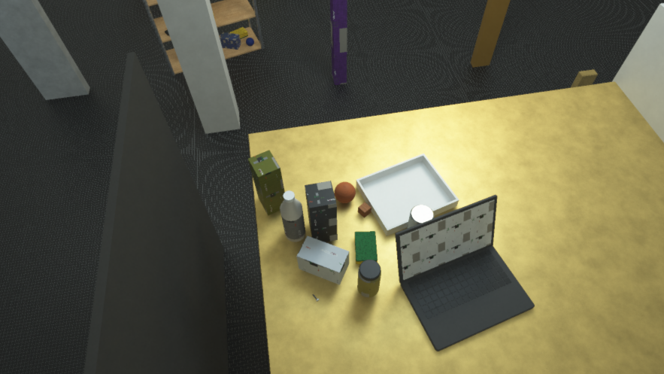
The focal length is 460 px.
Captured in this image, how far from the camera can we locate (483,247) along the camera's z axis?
4.296 feet

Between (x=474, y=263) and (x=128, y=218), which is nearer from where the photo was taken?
(x=128, y=218)

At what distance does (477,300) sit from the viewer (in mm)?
1227

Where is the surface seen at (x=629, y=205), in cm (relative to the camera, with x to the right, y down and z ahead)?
(91.7, 5.6, 140.6)

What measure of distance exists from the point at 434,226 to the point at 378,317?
287 millimetres

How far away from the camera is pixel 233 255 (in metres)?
2.20

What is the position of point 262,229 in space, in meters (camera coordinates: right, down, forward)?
(-0.210, 0.128, 1.386)

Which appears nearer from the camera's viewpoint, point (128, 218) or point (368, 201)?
point (128, 218)

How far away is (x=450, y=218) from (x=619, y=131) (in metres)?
0.84

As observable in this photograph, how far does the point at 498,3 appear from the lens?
258.8cm

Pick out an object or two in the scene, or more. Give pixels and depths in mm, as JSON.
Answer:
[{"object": "sponge", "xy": [365, 246], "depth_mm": 1315}, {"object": "laptop", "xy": [458, 275], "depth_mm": 1270}, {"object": "box", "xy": [323, 259], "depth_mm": 1232}, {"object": "tray", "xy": [405, 192], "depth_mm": 1450}]

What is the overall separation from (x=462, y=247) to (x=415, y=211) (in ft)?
0.54

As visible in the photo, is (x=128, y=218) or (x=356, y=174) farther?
(x=356, y=174)

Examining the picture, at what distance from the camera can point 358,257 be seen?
50.97 inches

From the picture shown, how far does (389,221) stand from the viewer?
1.39m

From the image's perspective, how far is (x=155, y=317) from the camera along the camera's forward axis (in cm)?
111.9

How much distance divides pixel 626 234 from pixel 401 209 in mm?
663

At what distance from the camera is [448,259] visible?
1282 millimetres
